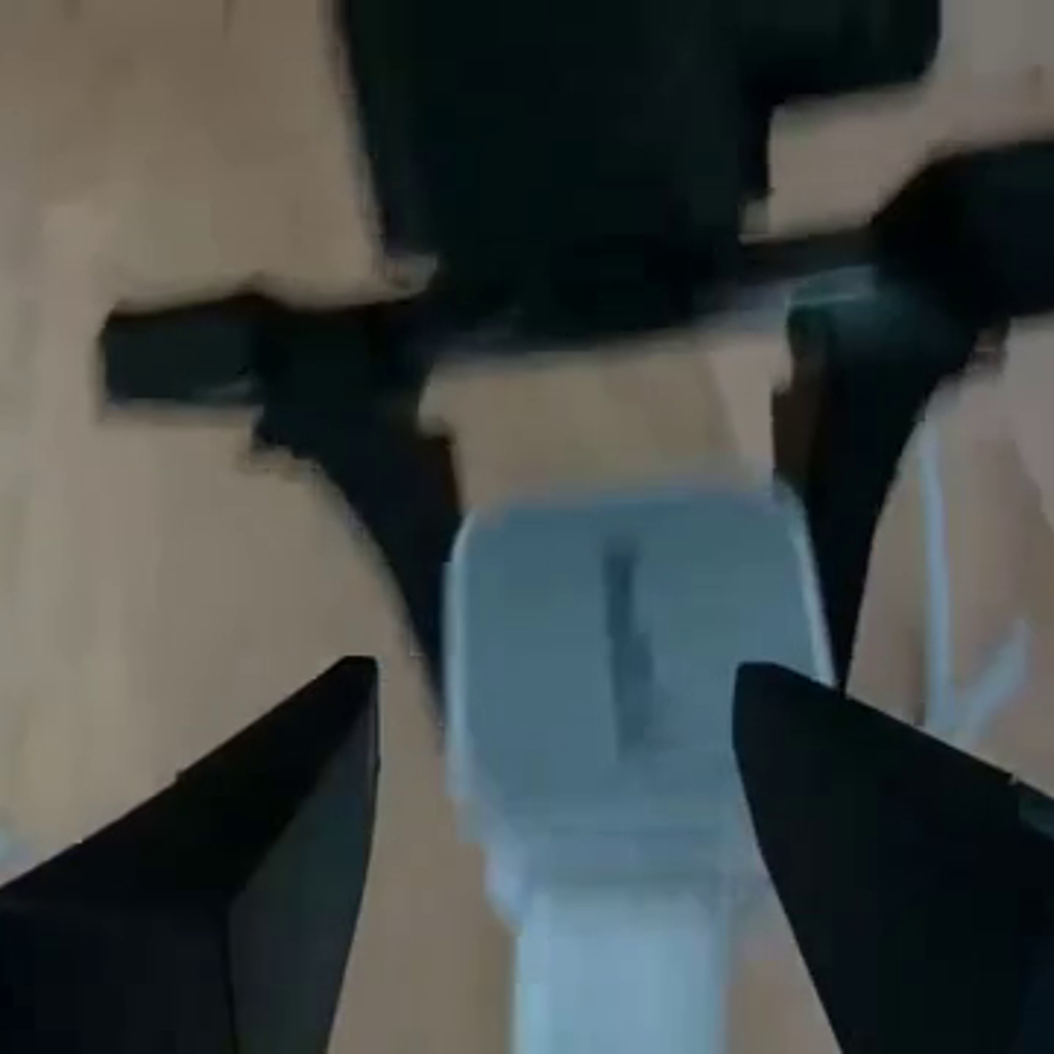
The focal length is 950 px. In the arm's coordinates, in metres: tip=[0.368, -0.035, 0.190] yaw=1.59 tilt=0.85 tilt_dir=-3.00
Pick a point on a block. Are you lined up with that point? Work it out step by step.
Block: pixel (610, 944)
Going straight down, the gripper lands at: (569, 789)
Offset right in the image ≈ 0.005 m
Offset up in the image ≈ -0.021 m
Image right, in the arm's axes = (cos(yaw), sin(yaw)) = (cos(1.59), sin(1.59)) = (-0.019, 1.000)
Image up, in the arm's axes = (-sin(yaw), cos(yaw)) = (-1.000, -0.019)
Move = offset right · image right + offset up · image up = 0.005 · (-0.019, 1.000) + (-0.021) · (-1.000, -0.019) = (0.021, 0.005) m
Goal = tip + move = (0.368, -0.035) + (0.021, 0.005) = (0.389, -0.030) m
Distance to move = √(0.021² + 0.005²) = 0.022 m
Lined up (within 0.02 m)? 0.022 ≥ 0.02, so no
